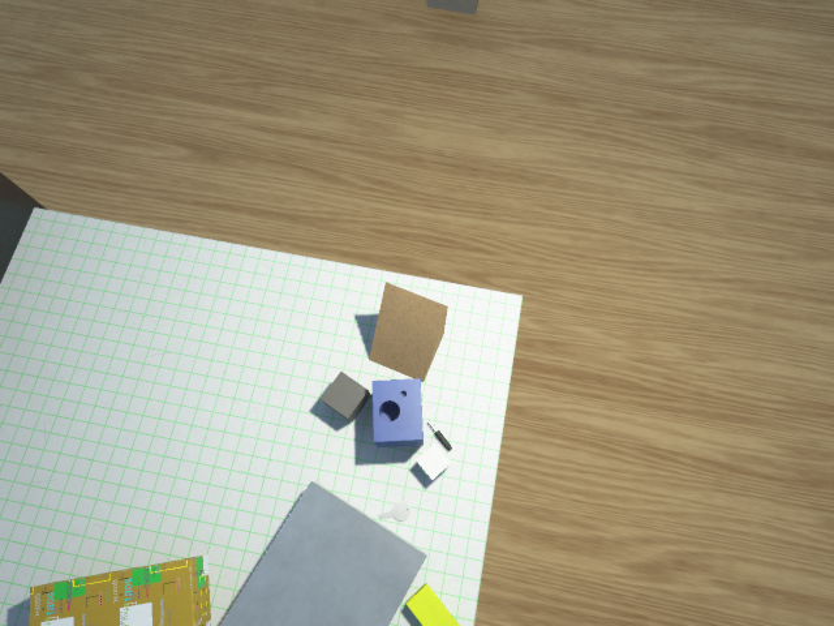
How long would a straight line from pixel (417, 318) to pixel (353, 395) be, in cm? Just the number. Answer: 13.1
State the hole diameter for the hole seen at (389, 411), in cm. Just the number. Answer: 2.6
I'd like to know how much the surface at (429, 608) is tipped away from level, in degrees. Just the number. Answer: 0
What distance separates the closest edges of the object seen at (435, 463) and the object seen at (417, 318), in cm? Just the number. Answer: 8.6
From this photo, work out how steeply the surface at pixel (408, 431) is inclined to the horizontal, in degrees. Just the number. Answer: 0
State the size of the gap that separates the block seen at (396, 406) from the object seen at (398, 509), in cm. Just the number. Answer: 7.1
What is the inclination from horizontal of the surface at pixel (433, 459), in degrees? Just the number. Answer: 0
